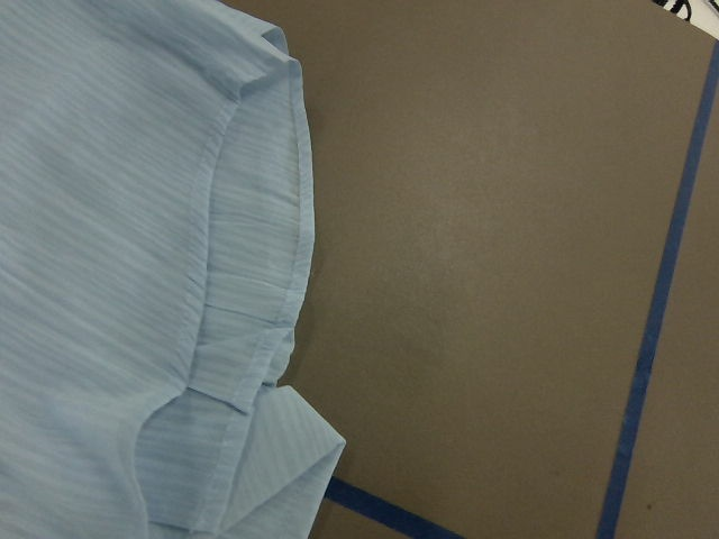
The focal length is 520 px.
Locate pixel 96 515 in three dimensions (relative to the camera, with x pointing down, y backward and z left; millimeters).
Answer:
(102, -213, 109)

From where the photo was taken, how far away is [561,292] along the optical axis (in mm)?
298

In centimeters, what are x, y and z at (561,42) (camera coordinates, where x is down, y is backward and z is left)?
(-15.7, -36.0, -13.9)

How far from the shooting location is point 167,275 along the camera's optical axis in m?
0.248

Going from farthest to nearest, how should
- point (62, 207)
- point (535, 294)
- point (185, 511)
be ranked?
point (535, 294)
point (62, 207)
point (185, 511)

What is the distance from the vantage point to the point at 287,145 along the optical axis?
11.15 inches

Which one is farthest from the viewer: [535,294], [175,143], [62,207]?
[535,294]

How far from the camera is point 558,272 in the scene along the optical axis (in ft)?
0.991

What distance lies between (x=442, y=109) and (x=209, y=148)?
140mm

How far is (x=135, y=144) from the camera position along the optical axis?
0.264 metres

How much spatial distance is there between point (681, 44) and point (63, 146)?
1.387 feet

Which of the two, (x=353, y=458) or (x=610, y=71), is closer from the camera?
(x=353, y=458)

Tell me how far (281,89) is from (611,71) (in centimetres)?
23.3

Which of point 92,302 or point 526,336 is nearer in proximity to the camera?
point 92,302

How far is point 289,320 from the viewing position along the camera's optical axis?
255 mm

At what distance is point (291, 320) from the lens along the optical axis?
0.837ft

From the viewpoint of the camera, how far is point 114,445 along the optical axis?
0.222 m

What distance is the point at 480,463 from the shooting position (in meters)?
0.258

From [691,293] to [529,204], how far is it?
0.116m

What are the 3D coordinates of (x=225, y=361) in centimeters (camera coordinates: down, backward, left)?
(4.3, -24.1, 6.3)

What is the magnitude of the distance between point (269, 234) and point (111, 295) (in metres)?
0.079

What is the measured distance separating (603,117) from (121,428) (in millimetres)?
339

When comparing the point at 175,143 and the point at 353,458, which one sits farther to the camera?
the point at 175,143
